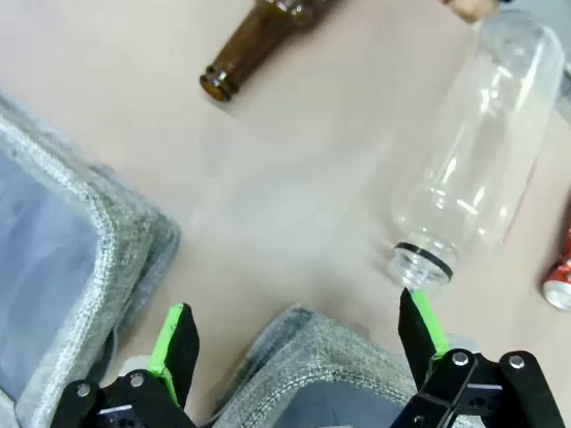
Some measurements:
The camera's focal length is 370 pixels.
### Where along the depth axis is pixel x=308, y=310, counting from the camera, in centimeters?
The depth is 24.9 cm.

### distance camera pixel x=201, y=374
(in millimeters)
Its depth is about 238 mm.

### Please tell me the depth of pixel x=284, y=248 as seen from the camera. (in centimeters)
Depth: 25.5 cm.

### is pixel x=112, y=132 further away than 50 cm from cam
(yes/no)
No.

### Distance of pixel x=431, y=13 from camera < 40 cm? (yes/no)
Yes.

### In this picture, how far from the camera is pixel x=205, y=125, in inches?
Maybe 10.1 in.

